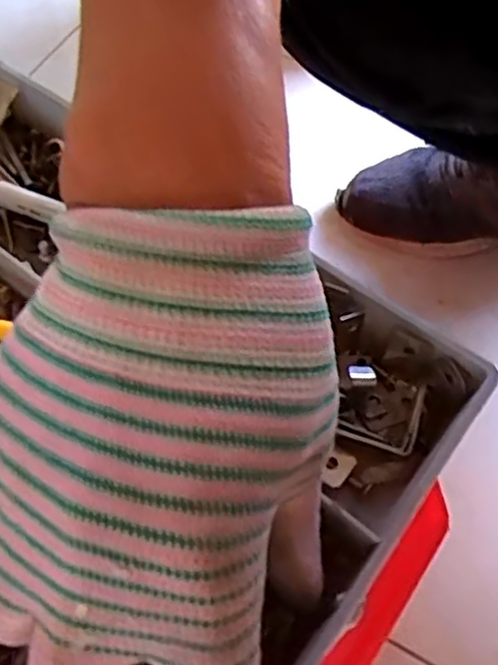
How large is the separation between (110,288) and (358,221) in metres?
0.485

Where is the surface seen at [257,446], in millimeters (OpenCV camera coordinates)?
(1, 27, 166)

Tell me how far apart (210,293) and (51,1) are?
0.830 m

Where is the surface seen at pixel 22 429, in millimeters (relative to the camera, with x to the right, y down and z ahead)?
(-58, 24, 172)

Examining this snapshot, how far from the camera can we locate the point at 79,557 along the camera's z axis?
6.43 inches

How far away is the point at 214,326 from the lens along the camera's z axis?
0.165 m

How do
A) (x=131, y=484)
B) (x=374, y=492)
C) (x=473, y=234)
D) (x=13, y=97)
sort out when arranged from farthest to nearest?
(x=473, y=234) → (x=13, y=97) → (x=374, y=492) → (x=131, y=484)

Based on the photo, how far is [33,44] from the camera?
0.834 m

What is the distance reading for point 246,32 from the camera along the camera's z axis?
0.582 feet

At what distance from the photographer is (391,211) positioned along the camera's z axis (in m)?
0.625

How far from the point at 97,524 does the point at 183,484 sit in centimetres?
2.2

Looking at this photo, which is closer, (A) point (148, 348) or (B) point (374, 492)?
(A) point (148, 348)

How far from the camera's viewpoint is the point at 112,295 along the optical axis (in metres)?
0.168

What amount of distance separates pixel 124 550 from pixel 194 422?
0.033 m

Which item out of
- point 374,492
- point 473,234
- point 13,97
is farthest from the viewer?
point 473,234

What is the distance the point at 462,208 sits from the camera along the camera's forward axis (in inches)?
24.15

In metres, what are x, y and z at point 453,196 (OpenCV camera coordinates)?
(0.178, -0.121, 0.615)

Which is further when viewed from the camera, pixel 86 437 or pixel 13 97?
pixel 13 97

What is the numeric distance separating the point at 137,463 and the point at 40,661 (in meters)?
0.062

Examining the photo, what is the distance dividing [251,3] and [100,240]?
0.077 metres

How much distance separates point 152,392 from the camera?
0.163 meters

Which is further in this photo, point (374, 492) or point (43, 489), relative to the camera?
point (374, 492)

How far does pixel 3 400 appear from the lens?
6.97 inches
